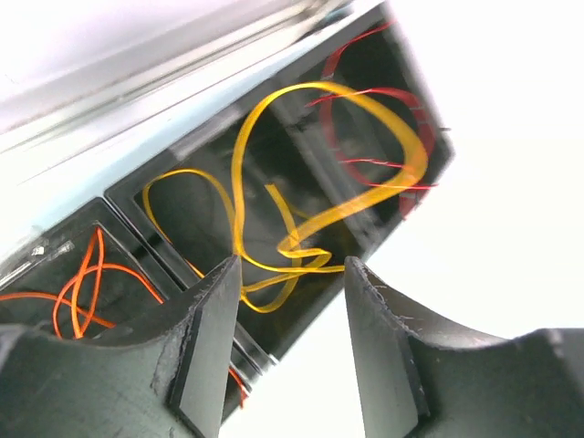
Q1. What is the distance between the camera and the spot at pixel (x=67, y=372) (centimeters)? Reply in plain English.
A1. From the viewpoint of this photo, the spot at pixel (x=67, y=372) is 4.2 cm away.

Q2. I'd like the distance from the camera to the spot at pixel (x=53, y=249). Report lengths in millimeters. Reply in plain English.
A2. The spot at pixel (x=53, y=249) is at a depth of 171 mm.

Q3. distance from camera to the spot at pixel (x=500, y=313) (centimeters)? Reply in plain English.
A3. The depth of the spot at pixel (x=500, y=313) is 46.1 cm.

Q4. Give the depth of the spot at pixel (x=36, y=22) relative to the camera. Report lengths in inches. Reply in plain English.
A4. The estimated depth of the spot at pixel (x=36, y=22) from the camera is 6.2 in.

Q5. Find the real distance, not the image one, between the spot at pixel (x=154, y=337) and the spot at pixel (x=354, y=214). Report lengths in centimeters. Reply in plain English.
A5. In the real scene, the spot at pixel (x=154, y=337) and the spot at pixel (x=354, y=214) are separated by 20.3 cm, point to point.

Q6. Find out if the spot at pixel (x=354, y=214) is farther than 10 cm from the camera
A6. yes

